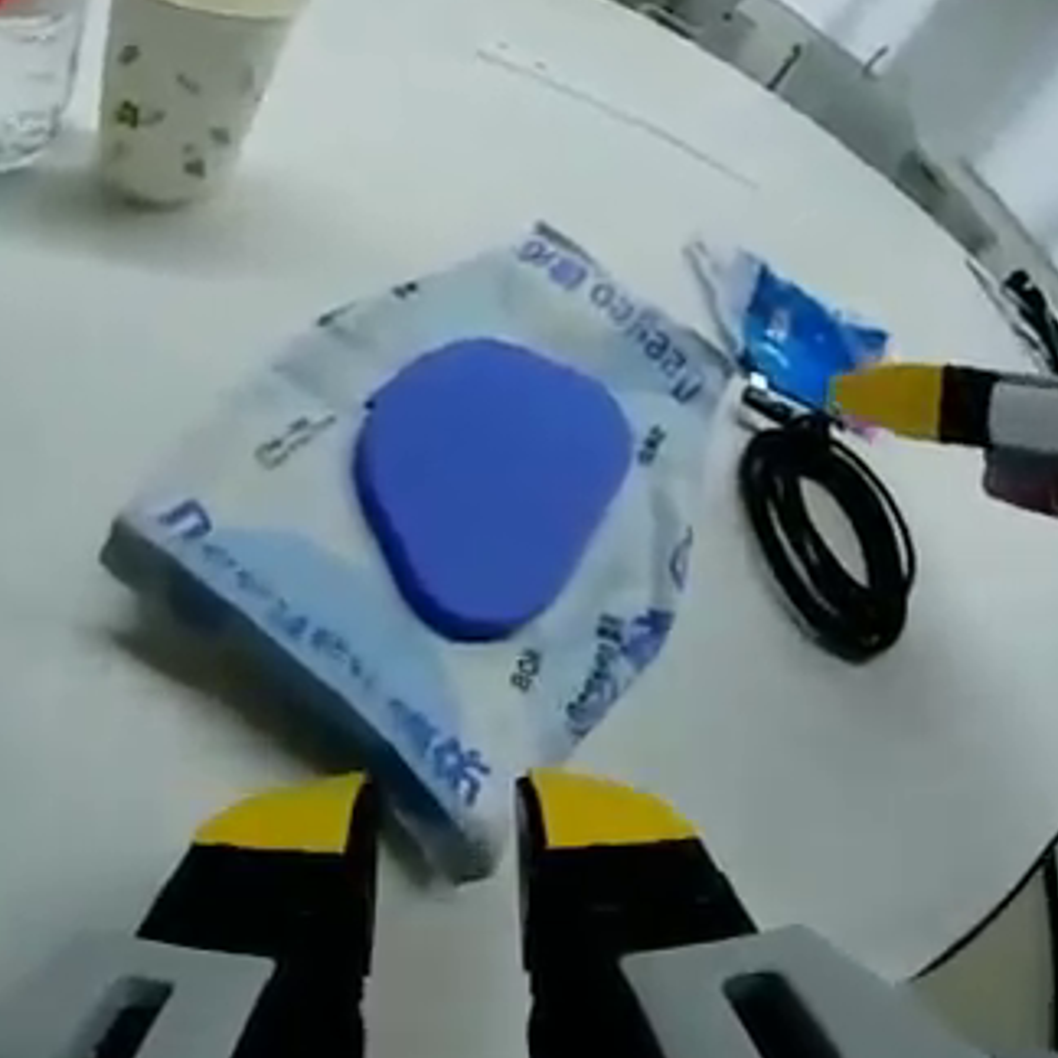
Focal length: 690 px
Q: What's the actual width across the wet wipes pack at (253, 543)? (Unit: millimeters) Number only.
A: 133
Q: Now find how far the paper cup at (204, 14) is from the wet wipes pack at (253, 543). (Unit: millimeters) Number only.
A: 145
